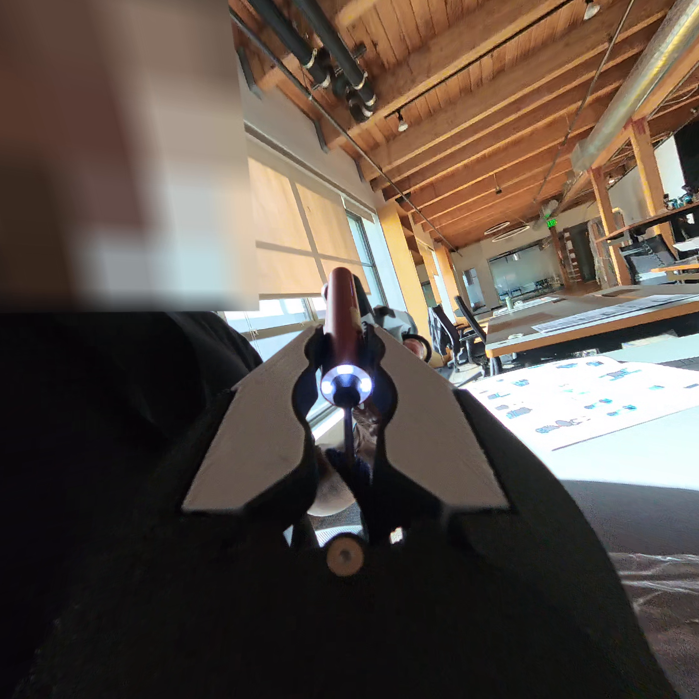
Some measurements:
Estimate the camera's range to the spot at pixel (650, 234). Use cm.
360 cm

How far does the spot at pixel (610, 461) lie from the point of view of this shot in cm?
34 cm

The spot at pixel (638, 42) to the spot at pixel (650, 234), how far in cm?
227 cm

